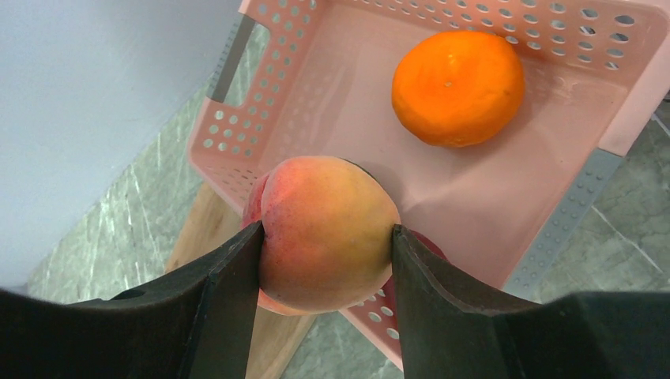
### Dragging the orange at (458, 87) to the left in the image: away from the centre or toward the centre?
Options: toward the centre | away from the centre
toward the centre

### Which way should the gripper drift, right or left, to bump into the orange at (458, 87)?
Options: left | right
right

